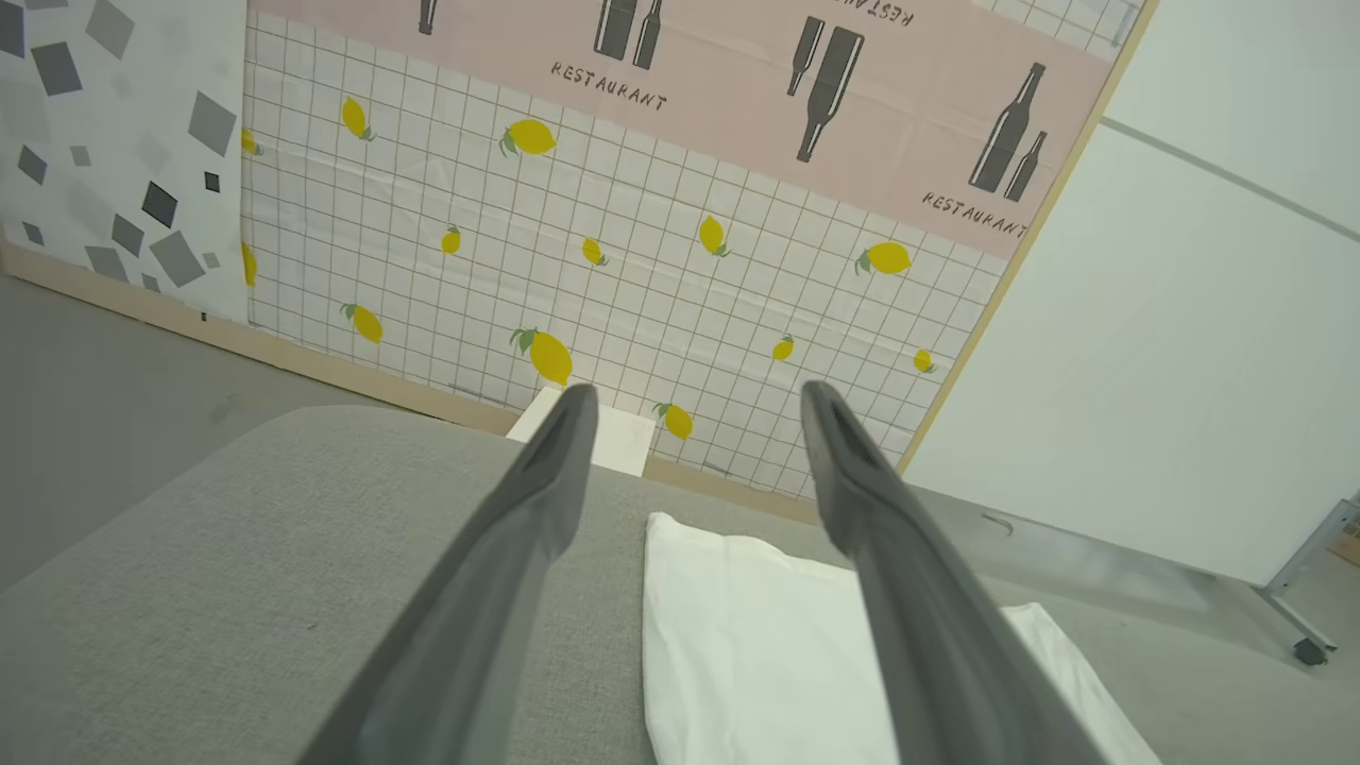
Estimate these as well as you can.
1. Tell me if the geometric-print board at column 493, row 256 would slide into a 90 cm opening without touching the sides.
yep
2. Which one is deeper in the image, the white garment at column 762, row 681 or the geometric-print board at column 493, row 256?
the geometric-print board
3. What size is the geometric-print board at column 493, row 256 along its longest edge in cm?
roughly 125.7 cm
